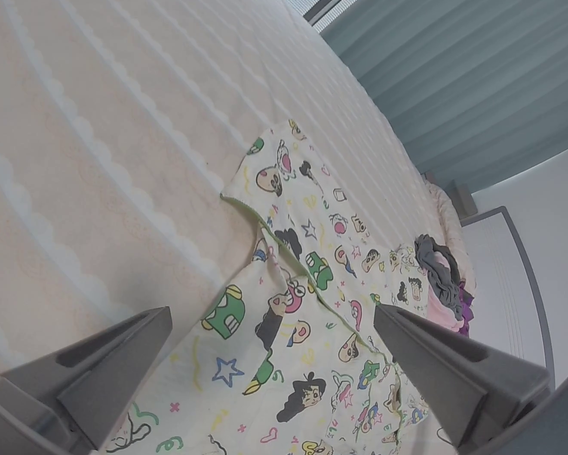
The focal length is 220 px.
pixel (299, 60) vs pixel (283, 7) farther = pixel (283, 7)
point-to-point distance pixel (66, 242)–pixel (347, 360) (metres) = 0.324
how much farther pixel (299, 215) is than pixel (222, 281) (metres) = 0.097
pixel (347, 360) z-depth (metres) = 0.271
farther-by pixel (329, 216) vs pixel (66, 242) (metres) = 0.231
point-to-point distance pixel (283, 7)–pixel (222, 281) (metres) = 1.120
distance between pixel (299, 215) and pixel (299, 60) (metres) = 0.509
